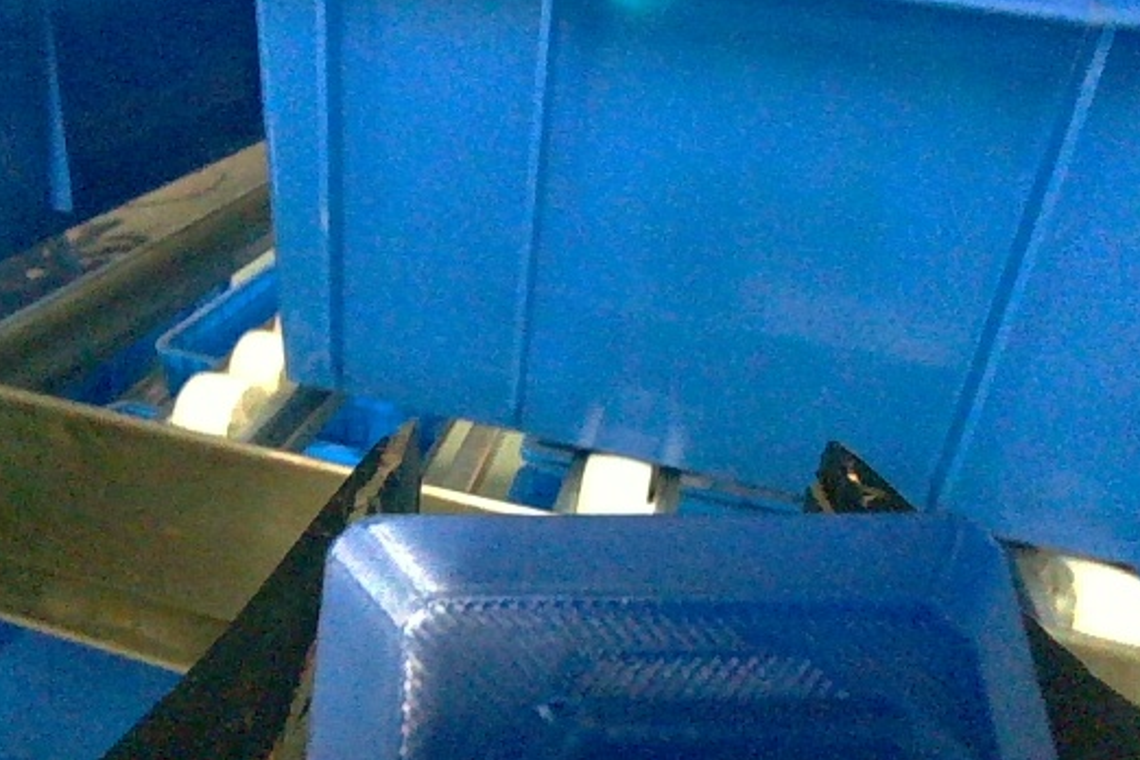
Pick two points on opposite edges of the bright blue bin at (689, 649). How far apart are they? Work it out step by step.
Actual size ≈ 5.1 cm
Edges: (319, 649), (1027, 649)
Size in the image = 1027 − 319 = 708 px
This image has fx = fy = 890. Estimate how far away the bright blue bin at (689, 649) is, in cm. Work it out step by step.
Depth = focal length × actual size / size in the image = 890 × 5.1 / 708 = 6.4 cm
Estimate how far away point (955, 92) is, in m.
0.224
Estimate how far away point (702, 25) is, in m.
0.231
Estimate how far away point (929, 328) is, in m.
0.250
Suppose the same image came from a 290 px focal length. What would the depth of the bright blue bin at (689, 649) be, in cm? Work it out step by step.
Depth = focal length × actual size / size in the image = 290 × 5.1 / 708 = 2.1 cm
